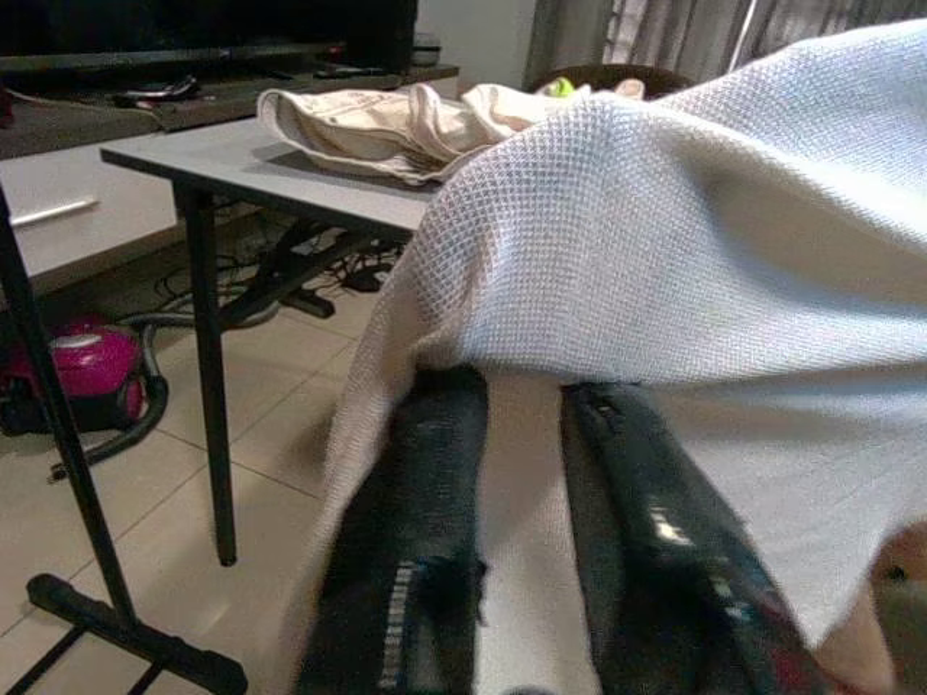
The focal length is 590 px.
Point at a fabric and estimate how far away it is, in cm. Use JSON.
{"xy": [413, 136], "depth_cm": 65.1}
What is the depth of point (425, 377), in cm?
8.0
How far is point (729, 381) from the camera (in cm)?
9.9
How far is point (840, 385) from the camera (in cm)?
10.6
